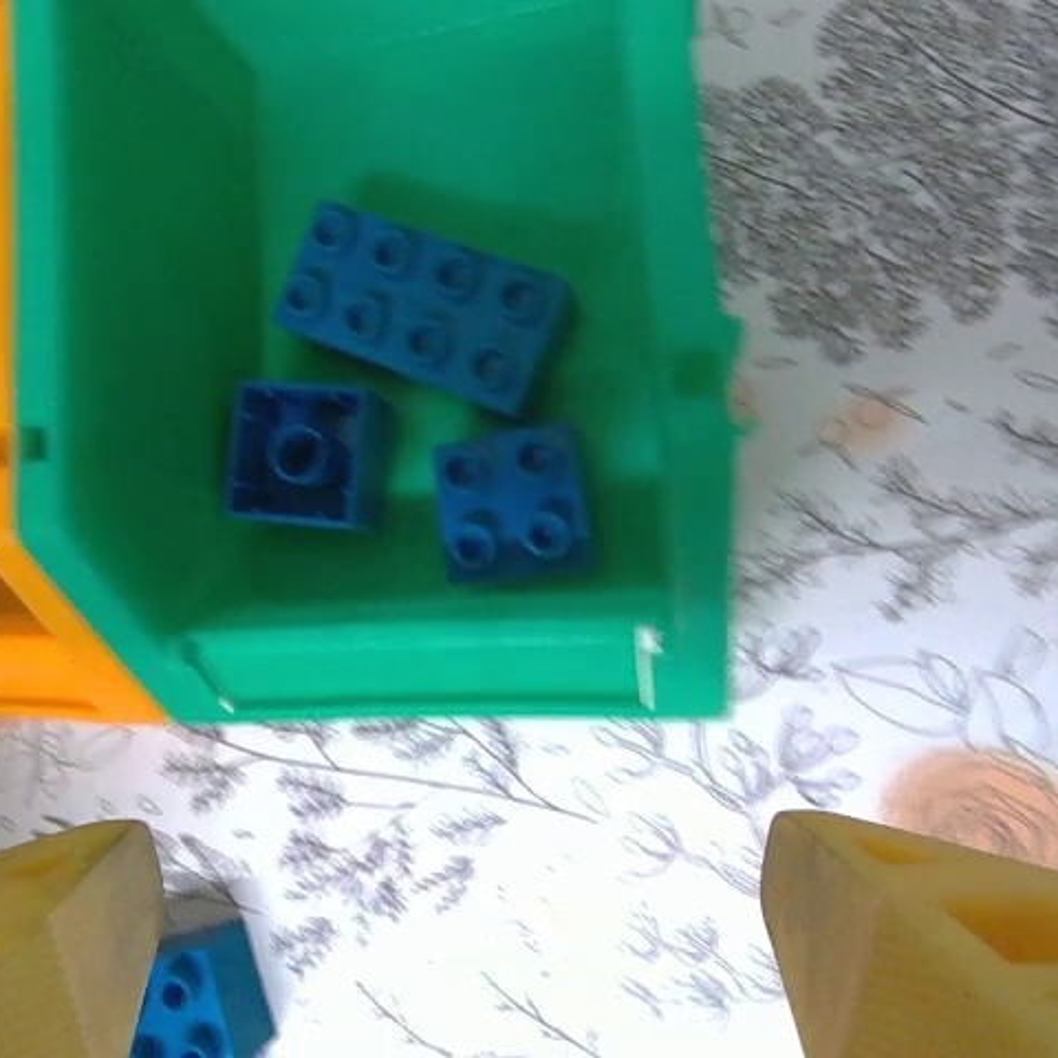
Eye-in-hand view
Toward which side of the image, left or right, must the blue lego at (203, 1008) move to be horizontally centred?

Right

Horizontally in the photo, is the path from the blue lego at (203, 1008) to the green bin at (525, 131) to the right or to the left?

Right

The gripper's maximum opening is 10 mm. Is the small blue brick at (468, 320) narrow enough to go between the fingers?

No

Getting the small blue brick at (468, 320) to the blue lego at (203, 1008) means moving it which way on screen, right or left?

Left

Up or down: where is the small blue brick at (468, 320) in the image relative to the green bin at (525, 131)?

Down

